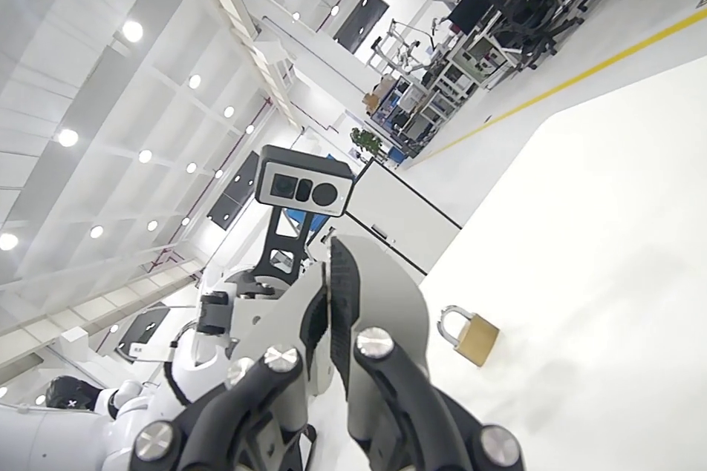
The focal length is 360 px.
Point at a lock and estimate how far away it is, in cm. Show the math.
Pixel: (471, 336)
Endpoints: (454, 349), (478, 314)
Size in the image = sqrt((478 - 454)^2 + (349 - 314)^2) = 42 px
Real size ≈ 4.3 cm
Distance from the camera = focal length * real size / size in the image = 360 * 4.3 / 42 = 36.9 cm
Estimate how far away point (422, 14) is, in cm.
582.7
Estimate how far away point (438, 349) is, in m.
0.436
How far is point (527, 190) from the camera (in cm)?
49.0
